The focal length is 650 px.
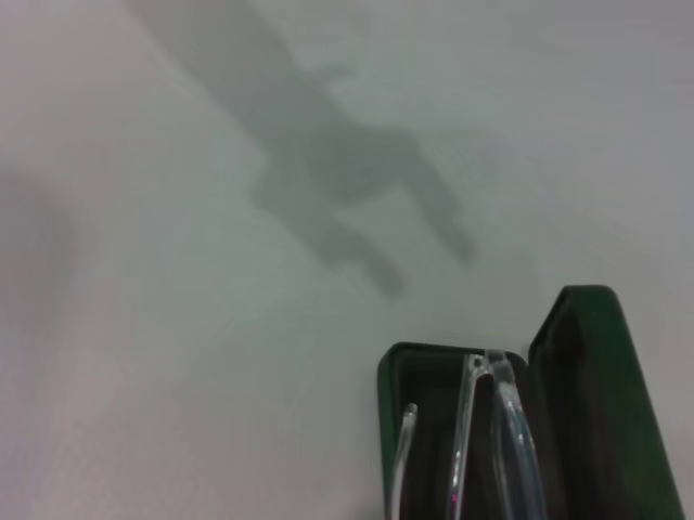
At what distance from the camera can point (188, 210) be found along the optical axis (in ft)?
1.058

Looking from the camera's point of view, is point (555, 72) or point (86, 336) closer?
point (86, 336)

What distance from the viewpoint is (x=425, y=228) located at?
364 millimetres

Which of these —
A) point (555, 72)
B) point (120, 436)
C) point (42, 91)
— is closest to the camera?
point (120, 436)

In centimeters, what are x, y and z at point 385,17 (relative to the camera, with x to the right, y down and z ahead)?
(2.2, -16.9, 45.7)

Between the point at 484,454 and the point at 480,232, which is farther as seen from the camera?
the point at 480,232

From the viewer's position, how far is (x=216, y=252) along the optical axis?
31.5cm

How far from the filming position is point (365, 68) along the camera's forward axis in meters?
0.421

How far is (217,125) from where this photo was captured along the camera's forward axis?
1.175ft

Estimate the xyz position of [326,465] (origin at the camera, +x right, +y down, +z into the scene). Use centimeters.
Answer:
(-1.1, 8.5, 27.5)

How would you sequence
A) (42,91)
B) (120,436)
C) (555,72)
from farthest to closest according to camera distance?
(555,72)
(42,91)
(120,436)

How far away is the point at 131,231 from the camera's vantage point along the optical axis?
12.06 inches

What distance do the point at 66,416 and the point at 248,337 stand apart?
0.080m

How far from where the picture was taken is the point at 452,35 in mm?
470

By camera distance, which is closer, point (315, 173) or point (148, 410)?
point (148, 410)

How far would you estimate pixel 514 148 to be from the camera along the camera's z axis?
0.423 m

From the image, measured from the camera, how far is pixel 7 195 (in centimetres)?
29.4

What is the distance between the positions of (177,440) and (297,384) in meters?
0.056

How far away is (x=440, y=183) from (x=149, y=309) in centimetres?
18.3

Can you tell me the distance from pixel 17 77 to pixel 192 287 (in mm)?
146

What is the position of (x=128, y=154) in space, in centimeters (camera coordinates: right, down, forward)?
(-11.3, -5.4, 33.0)

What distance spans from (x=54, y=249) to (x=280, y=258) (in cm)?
10.0

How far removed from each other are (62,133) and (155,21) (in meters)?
0.103
